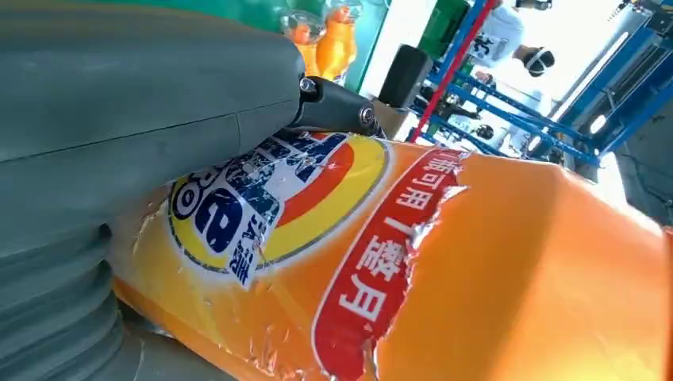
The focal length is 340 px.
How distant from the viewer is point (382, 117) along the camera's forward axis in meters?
1.067
